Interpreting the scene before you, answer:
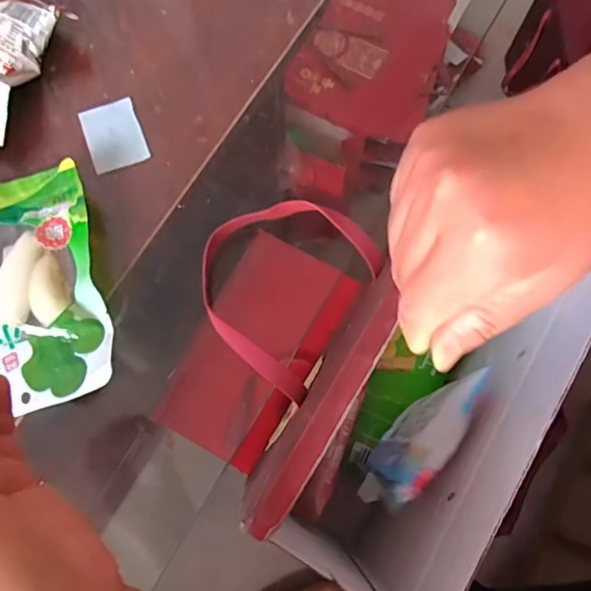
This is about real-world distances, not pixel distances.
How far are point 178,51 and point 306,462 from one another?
1.089ft

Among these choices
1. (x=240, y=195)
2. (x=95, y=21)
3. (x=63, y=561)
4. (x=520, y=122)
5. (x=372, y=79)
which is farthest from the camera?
(x=95, y=21)

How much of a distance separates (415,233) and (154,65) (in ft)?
0.992

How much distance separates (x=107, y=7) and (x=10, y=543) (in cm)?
120.1

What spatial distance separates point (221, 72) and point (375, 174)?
528 millimetres

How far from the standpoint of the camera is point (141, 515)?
16.09 inches

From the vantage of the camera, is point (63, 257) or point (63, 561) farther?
point (63, 257)

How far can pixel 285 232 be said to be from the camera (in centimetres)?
73.5

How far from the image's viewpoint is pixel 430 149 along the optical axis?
210 mm

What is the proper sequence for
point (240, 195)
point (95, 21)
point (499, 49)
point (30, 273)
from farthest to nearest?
point (95, 21), point (499, 49), point (240, 195), point (30, 273)

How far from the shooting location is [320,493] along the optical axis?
401 millimetres

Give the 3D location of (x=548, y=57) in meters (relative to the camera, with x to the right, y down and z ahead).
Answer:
(0.417, -0.391, 0.892)

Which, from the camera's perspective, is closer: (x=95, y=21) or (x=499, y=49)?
(x=499, y=49)

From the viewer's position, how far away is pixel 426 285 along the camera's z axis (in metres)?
0.206

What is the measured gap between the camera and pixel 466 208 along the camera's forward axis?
0.189 metres

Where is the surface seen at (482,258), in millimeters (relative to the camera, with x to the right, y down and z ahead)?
(68, -13, 191)

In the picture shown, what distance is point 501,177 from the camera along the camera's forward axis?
19.1 centimetres

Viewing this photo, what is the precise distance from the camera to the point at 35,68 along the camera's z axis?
1.328 ft

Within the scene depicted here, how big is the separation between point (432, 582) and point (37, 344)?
0.288m

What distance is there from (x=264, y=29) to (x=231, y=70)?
0.049m

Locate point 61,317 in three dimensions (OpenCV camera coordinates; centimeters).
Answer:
(-15.0, 1.5, 32.7)

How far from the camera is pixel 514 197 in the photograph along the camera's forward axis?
0.189 meters

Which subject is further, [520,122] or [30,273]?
[30,273]
